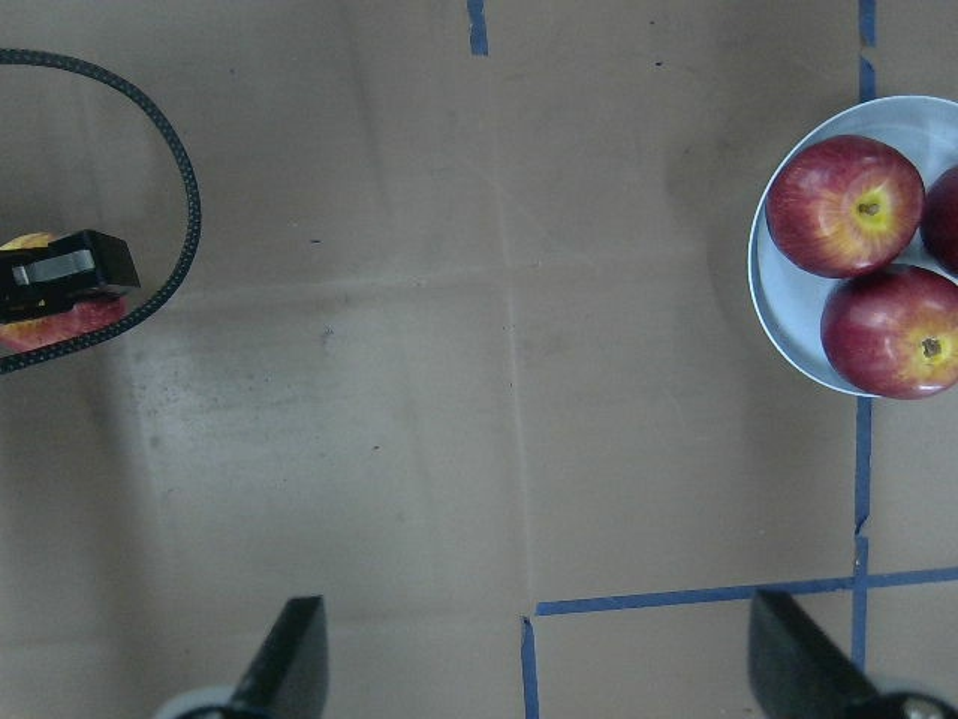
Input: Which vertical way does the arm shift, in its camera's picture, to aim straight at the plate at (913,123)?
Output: up
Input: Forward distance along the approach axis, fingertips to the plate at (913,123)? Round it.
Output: 0.28 meters
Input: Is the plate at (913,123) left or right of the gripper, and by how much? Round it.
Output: right 0.25 meters
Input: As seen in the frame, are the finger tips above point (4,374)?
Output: no
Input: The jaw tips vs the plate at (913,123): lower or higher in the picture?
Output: lower
